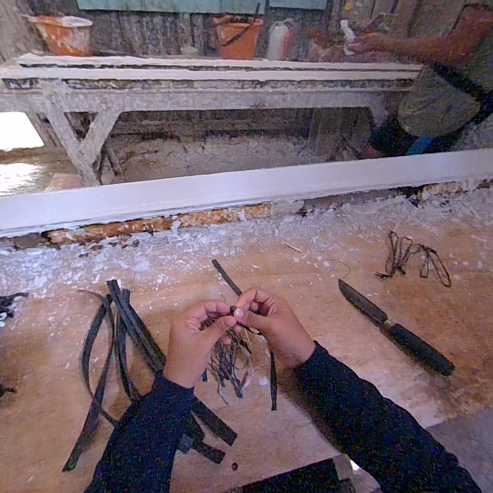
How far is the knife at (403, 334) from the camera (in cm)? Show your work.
Edges: (338, 288), (452, 374)
Real size across the view ~ 25.5 cm
Size in pixels = sqrt((452 - 338)**2 + (374 - 288)**2) = 143 px
Focal length ~ 250 px
Depth = focal length * real size / size in pixels = 250 * 25.5 / 143 = 44.6 cm
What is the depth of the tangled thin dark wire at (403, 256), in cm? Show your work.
Edges: (386, 259), (451, 282)
Real size across the view ~ 15.2 cm
Size in pixels = sqrt((451 - 386)**2 + (282 - 259)**2) = 69 px
Depth = focal length * real size / size in pixels = 250 * 15.2 / 69 = 55.1 cm
